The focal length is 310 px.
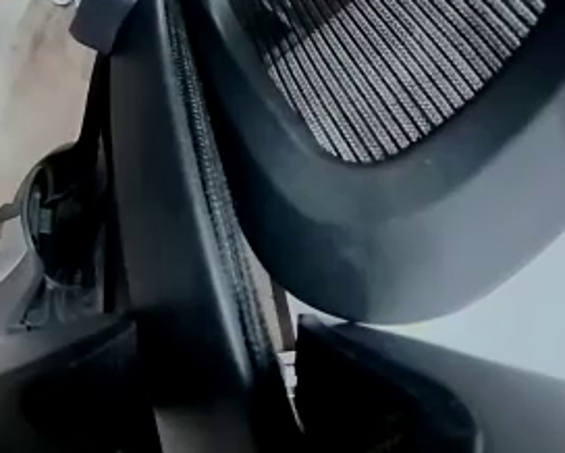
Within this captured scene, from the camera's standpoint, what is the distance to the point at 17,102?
0.860 meters

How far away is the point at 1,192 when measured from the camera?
758mm

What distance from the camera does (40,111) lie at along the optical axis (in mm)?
937

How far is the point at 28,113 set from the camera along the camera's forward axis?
89.0 centimetres

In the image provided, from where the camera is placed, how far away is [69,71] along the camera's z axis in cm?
109.0

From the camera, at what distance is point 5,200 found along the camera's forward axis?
2.509 ft
